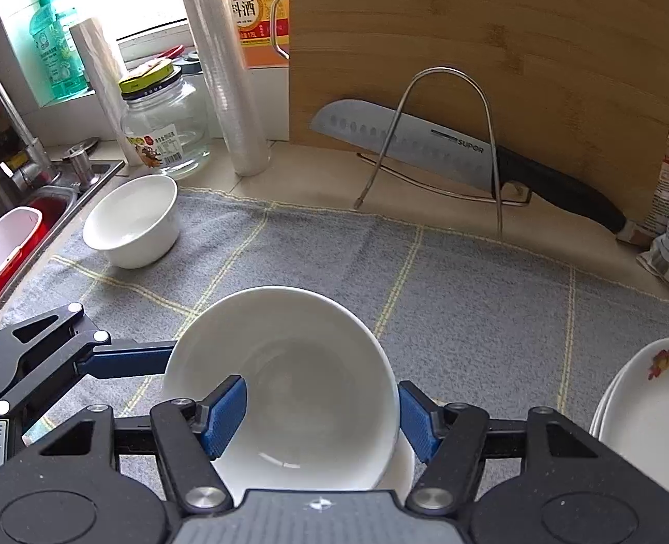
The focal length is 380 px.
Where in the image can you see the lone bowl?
(134, 221)

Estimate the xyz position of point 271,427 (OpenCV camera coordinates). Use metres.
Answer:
(-0.026, 0.065, 0.150)

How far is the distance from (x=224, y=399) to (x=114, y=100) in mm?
511

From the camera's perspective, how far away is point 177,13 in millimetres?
522

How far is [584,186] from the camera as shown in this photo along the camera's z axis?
10.21 inches

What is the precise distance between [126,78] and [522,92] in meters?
0.422

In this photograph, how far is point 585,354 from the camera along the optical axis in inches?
9.62

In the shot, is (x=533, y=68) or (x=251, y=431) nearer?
(x=251, y=431)

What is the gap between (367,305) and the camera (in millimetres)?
299

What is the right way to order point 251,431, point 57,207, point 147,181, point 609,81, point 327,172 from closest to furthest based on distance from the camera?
1. point 251,431
2. point 609,81
3. point 147,181
4. point 327,172
5. point 57,207

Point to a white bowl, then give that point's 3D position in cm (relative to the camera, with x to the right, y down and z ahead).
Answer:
[292, 397], at (-1.7, 5.2, 15.3)

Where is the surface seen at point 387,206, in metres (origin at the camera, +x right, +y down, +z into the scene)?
(0.052, -0.064, 0.372)

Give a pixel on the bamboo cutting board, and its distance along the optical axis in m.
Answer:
(482, 61), 0.262 m

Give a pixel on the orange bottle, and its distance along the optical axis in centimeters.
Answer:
(250, 3), 35.6 centimeters

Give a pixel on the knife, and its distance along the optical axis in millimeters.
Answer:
(436, 148), 308 millimeters

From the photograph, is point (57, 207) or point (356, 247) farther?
point (57, 207)

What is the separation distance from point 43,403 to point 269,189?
1.095 ft

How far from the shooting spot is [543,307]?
277 millimetres

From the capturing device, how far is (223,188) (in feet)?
1.424

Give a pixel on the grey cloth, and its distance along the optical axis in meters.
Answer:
(463,294), 0.296 meters

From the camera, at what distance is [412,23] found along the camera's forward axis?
26.8 centimetres

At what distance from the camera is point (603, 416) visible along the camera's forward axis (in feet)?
0.578

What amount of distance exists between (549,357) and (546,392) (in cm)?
2.9
